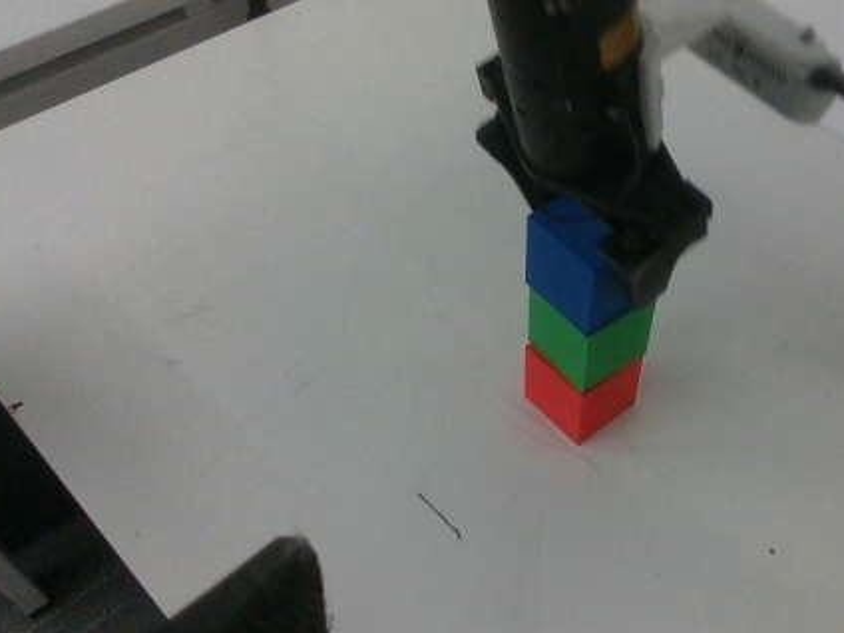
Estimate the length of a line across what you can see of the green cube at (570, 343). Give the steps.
True span ≈ 6.7 cm
Edge pixels: (529, 339), (646, 351)
Apparent span = √((646 - 529)² + (351 - 339)²) = 118 px
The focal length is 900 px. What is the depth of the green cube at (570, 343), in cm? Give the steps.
Distance from the camera = focal length × true span / apparent span = 900 × 6.7 / 118 = 51.1 cm
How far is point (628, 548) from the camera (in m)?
0.51
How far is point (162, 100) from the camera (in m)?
0.72
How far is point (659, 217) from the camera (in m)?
0.36
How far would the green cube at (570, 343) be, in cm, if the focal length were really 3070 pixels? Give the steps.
Distance from the camera = focal length × true span / apparent span = 3070 × 6.7 / 118 = 174.3 cm
